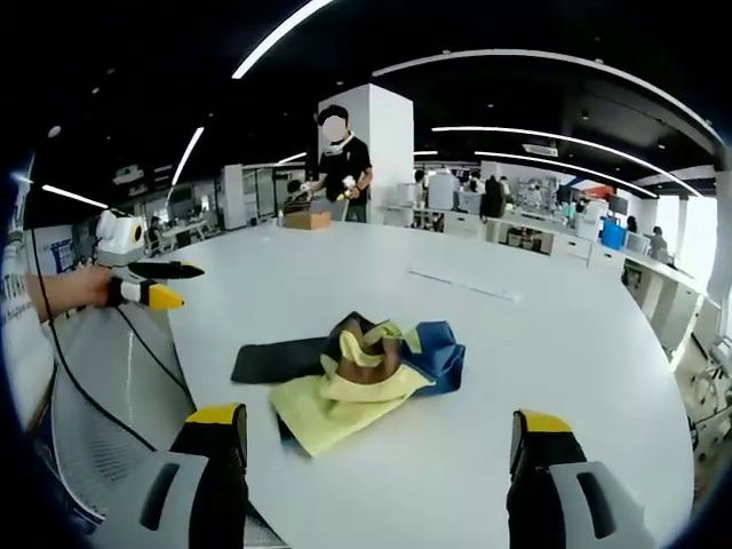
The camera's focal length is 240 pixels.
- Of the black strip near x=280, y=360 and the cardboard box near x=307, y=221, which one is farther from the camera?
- It's the cardboard box.
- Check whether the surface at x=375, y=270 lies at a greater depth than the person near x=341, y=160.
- no
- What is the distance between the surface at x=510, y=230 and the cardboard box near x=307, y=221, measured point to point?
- That's roughly 4.14 meters.
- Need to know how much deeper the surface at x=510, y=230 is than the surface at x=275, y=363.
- The surface at x=510, y=230 is 3.71 meters farther back.
